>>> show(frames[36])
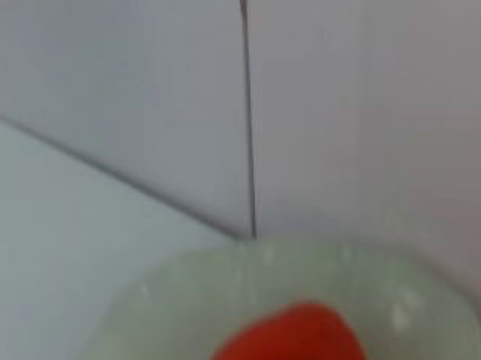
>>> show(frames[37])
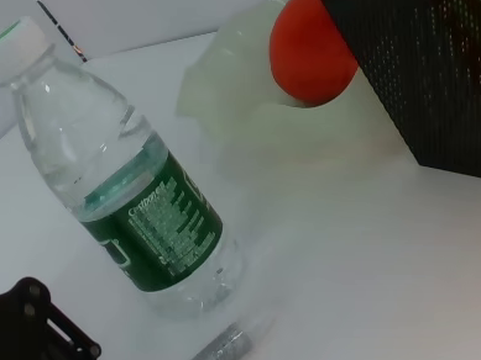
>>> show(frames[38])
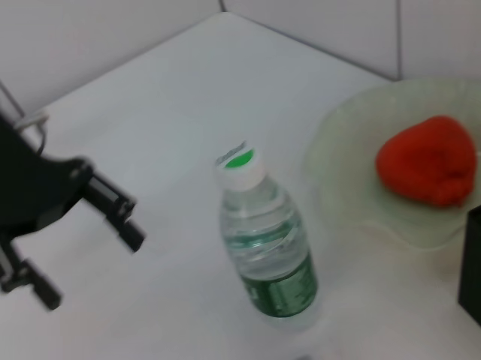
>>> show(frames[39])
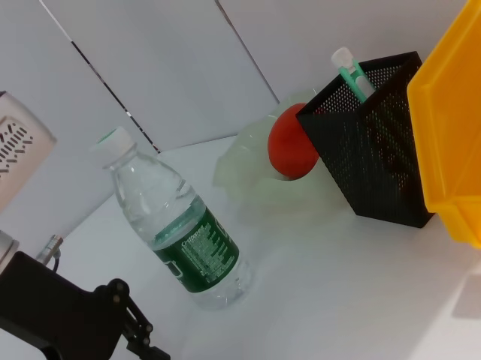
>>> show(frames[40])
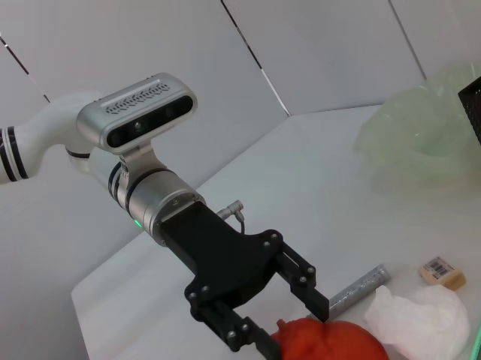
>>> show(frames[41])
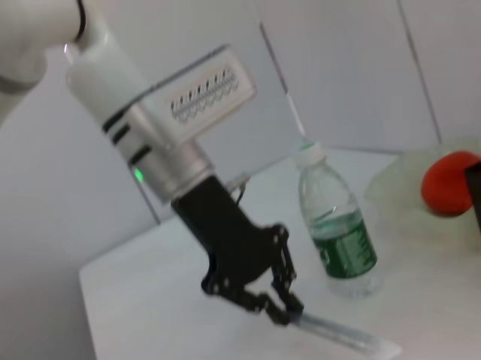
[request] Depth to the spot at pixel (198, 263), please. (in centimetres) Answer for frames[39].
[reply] 37.6
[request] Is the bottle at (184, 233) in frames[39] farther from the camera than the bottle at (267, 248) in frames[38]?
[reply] yes
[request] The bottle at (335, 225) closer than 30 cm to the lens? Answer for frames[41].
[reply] no
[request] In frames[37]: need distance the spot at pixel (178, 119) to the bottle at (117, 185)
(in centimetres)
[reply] 28.5
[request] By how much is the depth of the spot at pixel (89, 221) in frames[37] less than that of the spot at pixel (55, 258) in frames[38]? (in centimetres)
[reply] 13.5
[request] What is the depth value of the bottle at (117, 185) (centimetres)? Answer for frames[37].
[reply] 36.1
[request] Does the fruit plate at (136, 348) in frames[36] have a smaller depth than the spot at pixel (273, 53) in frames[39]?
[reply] yes
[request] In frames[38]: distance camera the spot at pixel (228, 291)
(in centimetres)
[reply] 42.2
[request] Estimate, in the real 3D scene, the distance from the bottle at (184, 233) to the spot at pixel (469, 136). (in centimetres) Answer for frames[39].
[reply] 21.7
